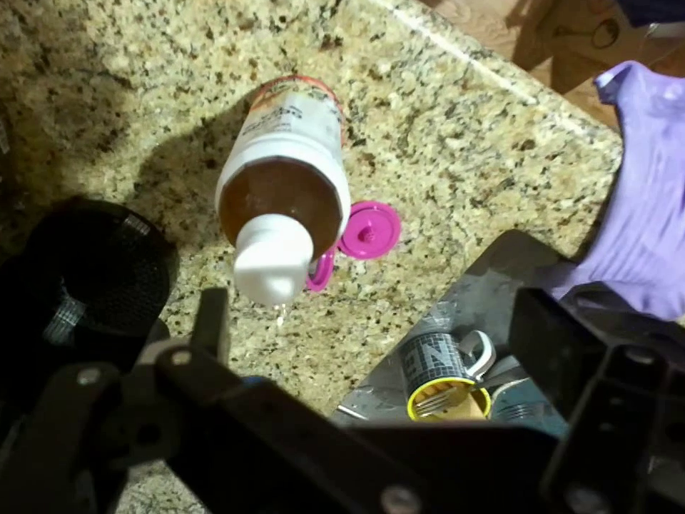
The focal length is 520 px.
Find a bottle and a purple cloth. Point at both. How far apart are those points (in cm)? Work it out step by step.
Bottle: at (282, 172), depth ≈ 21.8 cm
Purple cloth: at (671, 185), depth ≈ 38.0 cm
Gap in the image plane ≈ 28.4 cm
Depth gap = 38.0 - 21.8 = 16.2 cm
Distance = √(gap in the image plane² + depth gap²) = √(28.4² + 16.2²) = 32.7 cm
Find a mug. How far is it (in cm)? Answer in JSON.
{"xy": [443, 372], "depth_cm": 60.9}
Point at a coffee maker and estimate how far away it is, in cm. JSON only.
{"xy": [100, 263], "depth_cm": 42.0}
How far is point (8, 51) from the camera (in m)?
0.375
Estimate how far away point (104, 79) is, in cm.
37.9
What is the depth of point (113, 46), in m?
0.366
